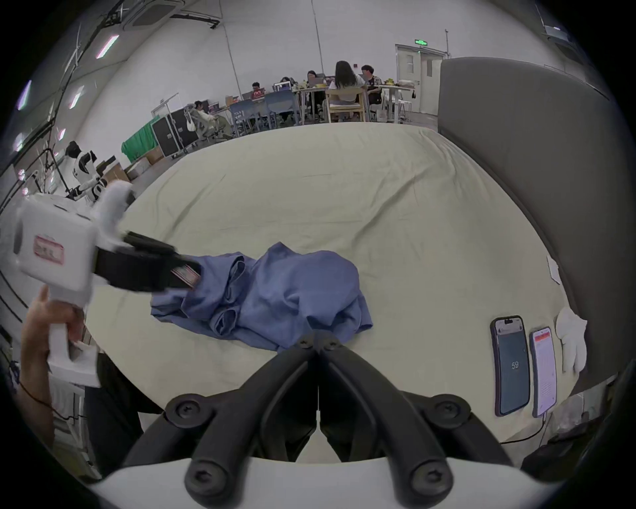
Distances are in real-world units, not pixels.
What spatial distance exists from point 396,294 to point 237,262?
9.92 inches

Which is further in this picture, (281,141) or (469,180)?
(281,141)

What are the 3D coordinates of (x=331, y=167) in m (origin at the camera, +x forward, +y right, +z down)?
(0.576, 0.045, -0.286)

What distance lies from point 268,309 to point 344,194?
1.158 feet

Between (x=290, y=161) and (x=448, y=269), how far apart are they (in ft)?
2.069

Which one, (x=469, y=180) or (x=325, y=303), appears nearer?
(x=325, y=303)

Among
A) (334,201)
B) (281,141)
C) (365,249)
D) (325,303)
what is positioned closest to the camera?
(325,303)

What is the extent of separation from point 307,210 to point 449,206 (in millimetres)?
361

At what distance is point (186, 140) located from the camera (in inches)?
150.70

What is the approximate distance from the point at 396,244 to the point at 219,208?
0.489 metres

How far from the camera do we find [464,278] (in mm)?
270

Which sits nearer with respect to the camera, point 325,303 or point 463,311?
point 325,303

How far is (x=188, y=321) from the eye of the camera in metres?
0.262

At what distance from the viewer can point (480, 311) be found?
0.226 m

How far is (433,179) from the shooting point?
1.589 feet

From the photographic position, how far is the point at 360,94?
6.892 feet

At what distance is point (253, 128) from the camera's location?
3.691 metres

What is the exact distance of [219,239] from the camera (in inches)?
16.36

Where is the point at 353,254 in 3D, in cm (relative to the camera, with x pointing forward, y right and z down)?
(33.8, 6.5, -0.1)

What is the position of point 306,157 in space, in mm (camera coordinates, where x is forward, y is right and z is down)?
(656, -42, -367)

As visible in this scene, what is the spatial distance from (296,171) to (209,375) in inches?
23.45

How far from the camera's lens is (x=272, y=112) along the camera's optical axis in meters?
2.493

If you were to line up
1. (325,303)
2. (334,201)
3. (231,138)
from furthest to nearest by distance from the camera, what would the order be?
(231,138) → (334,201) → (325,303)
